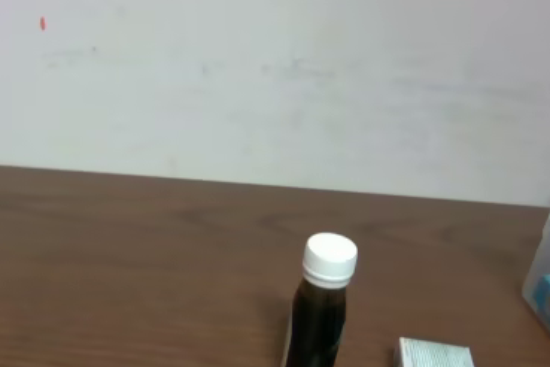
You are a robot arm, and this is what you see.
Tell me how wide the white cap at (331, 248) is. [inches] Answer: approx. 1 inch
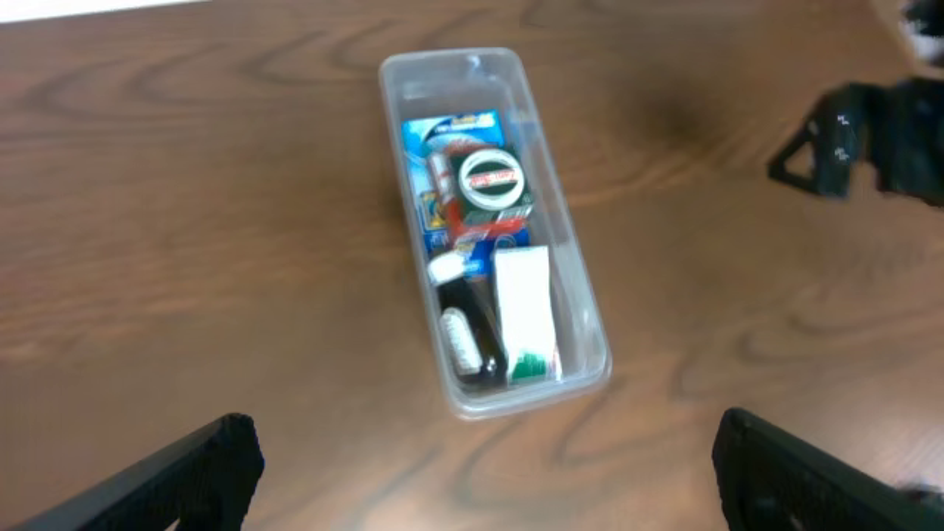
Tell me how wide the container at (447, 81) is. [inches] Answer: approx. 6 inches
